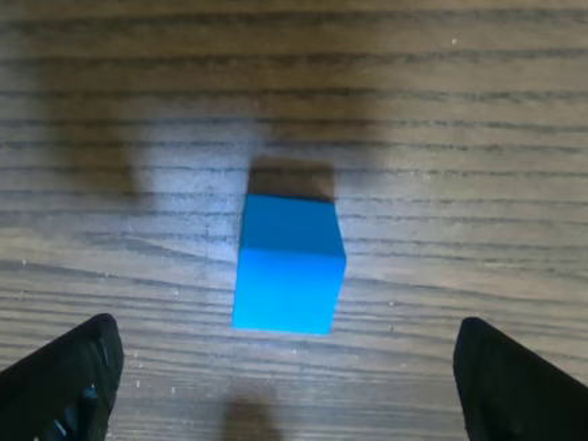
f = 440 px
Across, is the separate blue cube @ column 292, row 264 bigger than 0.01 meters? yes
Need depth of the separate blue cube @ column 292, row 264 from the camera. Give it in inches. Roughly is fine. 4 inches.
